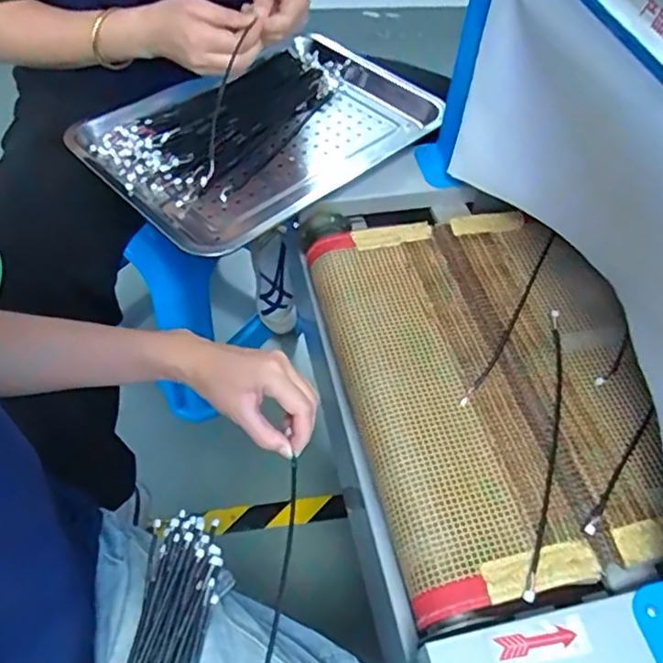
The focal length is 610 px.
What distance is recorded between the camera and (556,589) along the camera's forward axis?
448 millimetres

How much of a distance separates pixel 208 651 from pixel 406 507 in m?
0.187

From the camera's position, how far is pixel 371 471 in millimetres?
549

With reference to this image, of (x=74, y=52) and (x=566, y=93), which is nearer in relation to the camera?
(x=566, y=93)

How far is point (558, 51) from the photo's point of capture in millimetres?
512

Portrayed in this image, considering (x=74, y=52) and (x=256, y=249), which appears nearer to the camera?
(x=74, y=52)

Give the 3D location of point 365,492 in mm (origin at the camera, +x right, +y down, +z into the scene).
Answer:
(31, 146, 557)

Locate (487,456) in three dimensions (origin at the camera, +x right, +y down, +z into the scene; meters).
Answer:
(0.132, 0.106, 0.518)

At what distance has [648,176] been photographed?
425 mm

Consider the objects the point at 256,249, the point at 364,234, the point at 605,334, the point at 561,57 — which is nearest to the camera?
the point at 561,57

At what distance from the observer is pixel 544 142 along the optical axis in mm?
561

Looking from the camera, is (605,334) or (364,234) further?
(364,234)

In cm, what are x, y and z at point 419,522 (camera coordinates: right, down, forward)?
(7.1, 15.4, 49.4)

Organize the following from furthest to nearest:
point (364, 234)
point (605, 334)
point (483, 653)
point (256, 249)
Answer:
point (256, 249), point (364, 234), point (605, 334), point (483, 653)

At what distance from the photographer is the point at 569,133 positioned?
0.519m

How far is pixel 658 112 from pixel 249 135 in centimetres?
48.7

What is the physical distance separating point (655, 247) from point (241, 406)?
1.061 ft

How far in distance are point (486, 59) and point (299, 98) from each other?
26.8 centimetres

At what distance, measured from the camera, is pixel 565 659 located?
1.368 ft

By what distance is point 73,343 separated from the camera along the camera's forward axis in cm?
47.0

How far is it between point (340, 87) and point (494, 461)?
0.552 m

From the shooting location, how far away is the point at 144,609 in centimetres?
47.1

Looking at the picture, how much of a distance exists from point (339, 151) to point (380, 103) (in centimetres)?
10.7
